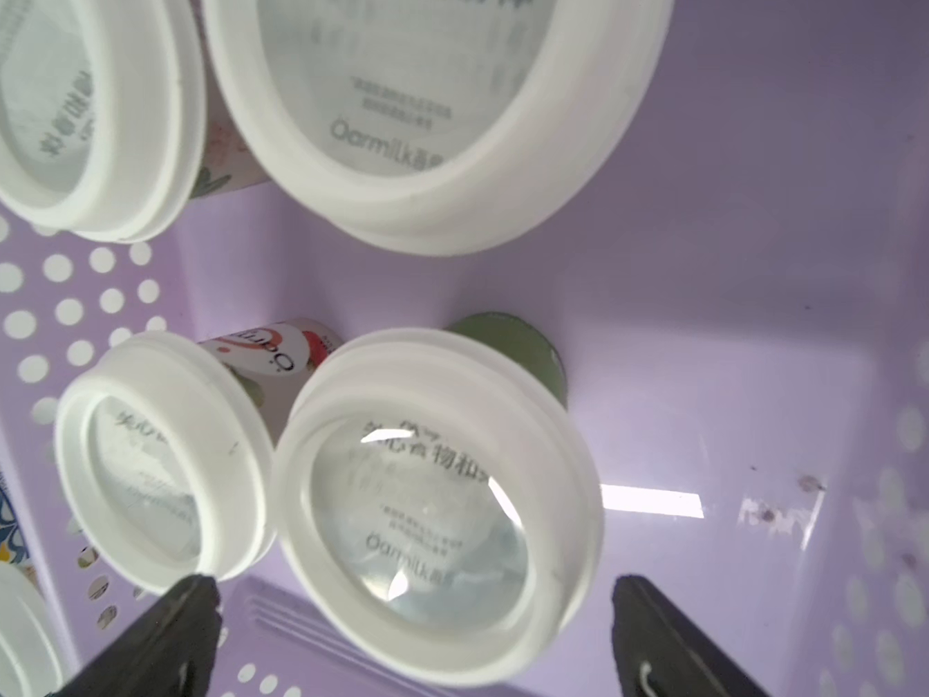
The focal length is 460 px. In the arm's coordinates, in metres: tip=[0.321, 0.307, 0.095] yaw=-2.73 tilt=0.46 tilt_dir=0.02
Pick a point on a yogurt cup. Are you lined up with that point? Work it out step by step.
Yogurt cup: at (437, 509)
Spot straight below the gripper: (434, 569)
Error right in the picture ~ 0.000 m
Error up in the picture ~ 0.013 m
Picture right, in the arm's axes = (cos(yaw), sin(yaw)) = (cos(-2.73), sin(-2.73)) = (-0.916, -0.400)
Picture up, in the arm's axes = (-sin(yaw), cos(yaw)) = (0.400, -0.916)
Move = error right * picture right + error up * picture up = 0.000 * (-0.916, -0.400) + 0.013 * (0.400, -0.916) = (0.005, -0.012) m
Goal = tip + move = (0.321, 0.307) + (0.005, -0.012) = (0.326, 0.295) m
Length of the move = sqrt(0.005**2 + (-0.012)**2) = 0.013 m
Lined up (within 0.02 m)? 0.013 < 0.02, so yes
